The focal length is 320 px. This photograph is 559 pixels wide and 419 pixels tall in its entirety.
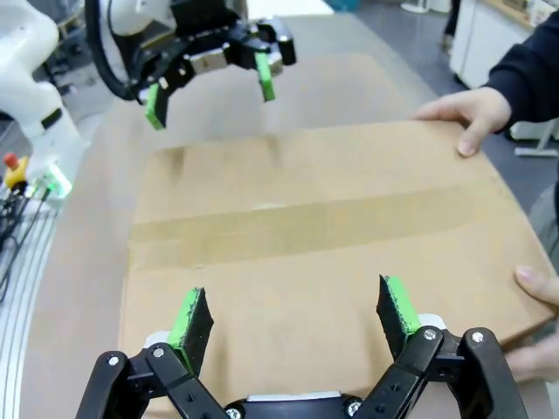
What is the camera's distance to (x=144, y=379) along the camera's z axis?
91 mm

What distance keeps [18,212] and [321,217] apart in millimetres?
729

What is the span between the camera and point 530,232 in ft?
0.722

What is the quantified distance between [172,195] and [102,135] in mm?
375

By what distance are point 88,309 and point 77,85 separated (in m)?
3.369

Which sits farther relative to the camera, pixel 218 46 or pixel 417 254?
pixel 218 46

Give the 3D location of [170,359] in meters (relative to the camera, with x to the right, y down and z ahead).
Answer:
(-0.035, 0.045, 0.092)

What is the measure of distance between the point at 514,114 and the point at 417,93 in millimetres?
2238

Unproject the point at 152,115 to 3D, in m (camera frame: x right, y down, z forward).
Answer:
(-0.097, -0.078, 0.222)

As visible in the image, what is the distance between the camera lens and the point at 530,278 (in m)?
0.185

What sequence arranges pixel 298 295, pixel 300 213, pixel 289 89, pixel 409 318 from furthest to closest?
pixel 289 89, pixel 300 213, pixel 298 295, pixel 409 318

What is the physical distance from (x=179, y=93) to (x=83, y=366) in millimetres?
518

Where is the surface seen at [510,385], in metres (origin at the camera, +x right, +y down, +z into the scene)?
(0.063, 0.046, 0.062)

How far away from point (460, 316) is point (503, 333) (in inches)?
1.45

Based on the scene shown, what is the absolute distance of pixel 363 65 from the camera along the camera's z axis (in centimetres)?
63.5

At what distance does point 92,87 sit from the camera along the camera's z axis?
2.553 meters

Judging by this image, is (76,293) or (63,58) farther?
(63,58)

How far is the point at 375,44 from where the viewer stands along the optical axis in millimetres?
2846

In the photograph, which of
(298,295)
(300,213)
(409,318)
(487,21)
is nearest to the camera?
(409,318)

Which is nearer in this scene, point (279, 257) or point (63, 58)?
point (279, 257)

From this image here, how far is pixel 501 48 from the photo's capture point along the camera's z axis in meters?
1.672

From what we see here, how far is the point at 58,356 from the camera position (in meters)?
0.273

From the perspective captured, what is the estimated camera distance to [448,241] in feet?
0.720
